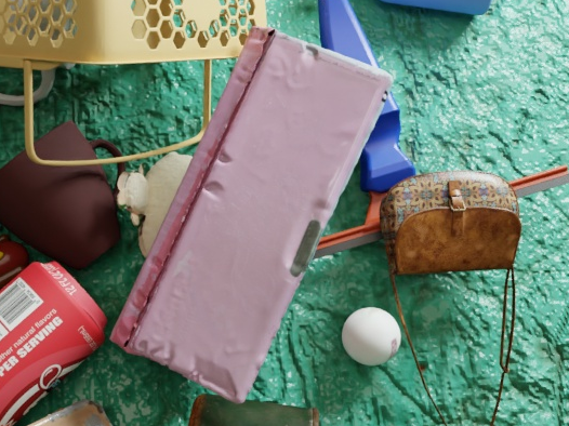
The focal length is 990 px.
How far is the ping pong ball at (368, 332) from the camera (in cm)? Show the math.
Opposite edges: (341, 336), (401, 336)
Actual span ≈ 4.2 cm
Apparent span = 401 - 341 = 60 px
Distance from the camera = focal length · actual span / apparent span = 990 · 4.2 / 60 = 69.3 cm
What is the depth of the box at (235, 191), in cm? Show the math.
Opposite edges: (325, 49), (177, 372)
Actual span ≈ 23.1 cm
Apparent span = √((325 - 177)² + (372 - 49)²) = 355 px
Distance from the camera = focal length · actual span / apparent span = 990 · 23.1 / 355 = 64.4 cm
